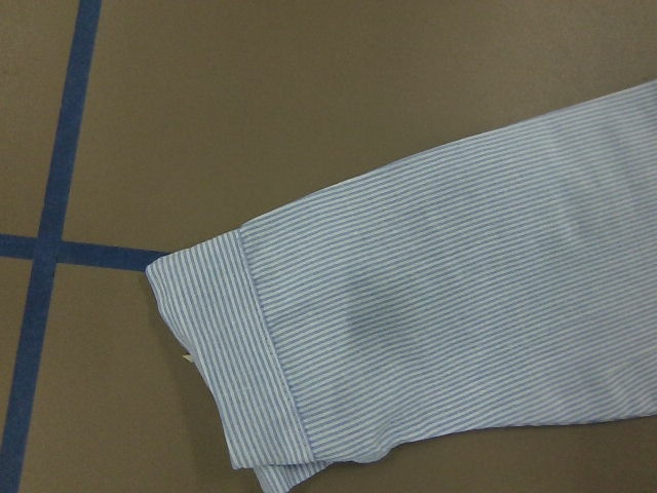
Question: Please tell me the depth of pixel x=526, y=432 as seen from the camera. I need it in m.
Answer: Approx. 0.228 metres.

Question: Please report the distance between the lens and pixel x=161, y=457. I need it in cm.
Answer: Approx. 20.4 centimetres.

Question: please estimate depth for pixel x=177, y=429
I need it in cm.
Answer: Approx. 20.6 centimetres.

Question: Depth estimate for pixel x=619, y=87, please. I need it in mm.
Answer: Approx. 255 millimetres.

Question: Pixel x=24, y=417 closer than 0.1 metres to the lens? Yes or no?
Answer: No.

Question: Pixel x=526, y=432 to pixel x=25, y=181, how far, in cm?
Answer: Approx. 25.7 centimetres.

